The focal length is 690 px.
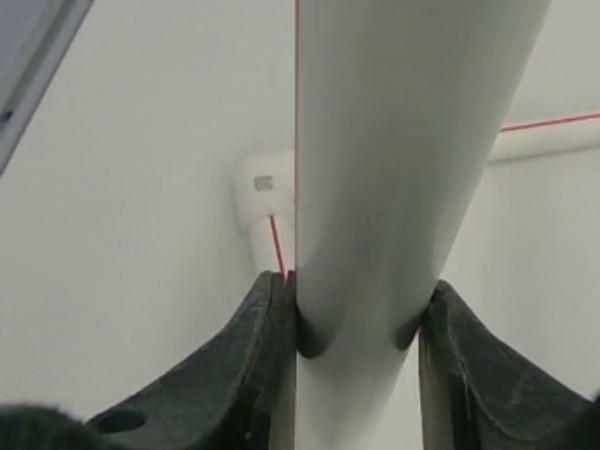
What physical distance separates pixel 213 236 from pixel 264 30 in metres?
0.17

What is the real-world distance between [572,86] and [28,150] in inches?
14.64

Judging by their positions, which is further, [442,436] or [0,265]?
[0,265]

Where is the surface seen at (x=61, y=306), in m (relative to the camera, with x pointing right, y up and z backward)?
(-0.132, -0.045, -0.401)

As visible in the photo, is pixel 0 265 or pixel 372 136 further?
pixel 0 265

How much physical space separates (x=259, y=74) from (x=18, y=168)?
166 millimetres

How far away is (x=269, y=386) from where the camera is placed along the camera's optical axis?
3.81 inches

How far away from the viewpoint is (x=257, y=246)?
1.361 ft

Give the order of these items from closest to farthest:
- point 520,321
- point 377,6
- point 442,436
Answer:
point 377,6 < point 442,436 < point 520,321

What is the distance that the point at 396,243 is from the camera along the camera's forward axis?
9.9 centimetres

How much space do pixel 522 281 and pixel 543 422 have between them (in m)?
0.35

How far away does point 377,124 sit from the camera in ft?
0.26

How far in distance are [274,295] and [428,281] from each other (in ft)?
0.10

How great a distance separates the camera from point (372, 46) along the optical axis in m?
0.07

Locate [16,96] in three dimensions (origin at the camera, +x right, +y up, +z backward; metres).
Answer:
(-0.199, 0.091, -0.505)

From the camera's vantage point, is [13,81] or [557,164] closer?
[557,164]

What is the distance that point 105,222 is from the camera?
42.6 centimetres

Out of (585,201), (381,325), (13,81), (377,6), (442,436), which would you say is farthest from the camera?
(13,81)

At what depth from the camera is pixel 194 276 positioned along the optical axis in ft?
1.34

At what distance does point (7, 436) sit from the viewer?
0.122 ft

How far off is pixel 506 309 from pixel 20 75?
38.3 centimetres

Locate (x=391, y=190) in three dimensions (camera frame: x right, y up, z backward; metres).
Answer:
(0.012, 0.004, -0.088)

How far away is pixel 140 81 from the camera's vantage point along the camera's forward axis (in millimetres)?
480
